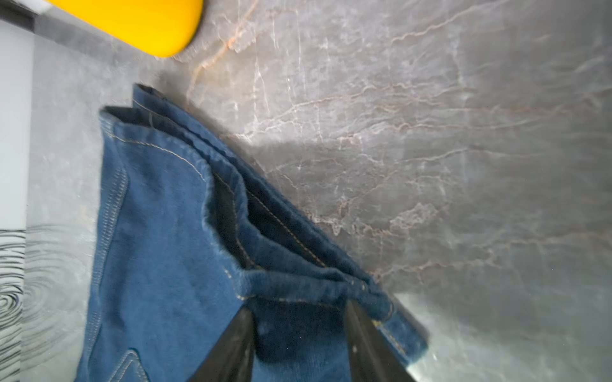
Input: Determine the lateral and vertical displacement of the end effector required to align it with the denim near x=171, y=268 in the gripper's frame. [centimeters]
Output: left by 10 cm, then down by 4 cm
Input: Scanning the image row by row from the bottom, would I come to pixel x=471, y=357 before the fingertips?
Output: yes
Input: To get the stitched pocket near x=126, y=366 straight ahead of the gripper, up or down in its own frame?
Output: down
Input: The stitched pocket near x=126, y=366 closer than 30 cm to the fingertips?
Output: yes
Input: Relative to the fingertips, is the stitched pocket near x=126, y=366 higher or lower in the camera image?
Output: lower
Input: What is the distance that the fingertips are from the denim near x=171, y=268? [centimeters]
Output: 13 cm
